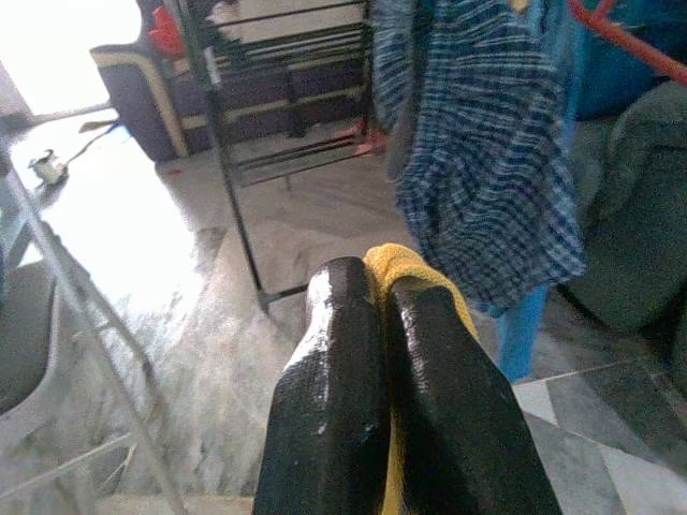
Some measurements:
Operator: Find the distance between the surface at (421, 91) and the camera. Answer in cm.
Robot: Estimated at 53.7 centimeters.
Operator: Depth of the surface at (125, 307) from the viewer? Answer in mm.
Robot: 1182 millimeters, roughly.
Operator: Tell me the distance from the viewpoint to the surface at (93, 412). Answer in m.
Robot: Roughly 0.933 meters from the viewpoint.
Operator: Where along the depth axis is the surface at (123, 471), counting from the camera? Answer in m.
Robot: The depth is 0.832 meters.
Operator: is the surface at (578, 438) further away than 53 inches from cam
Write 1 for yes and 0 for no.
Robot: 0
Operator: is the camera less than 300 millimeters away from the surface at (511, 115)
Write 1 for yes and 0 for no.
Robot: 0
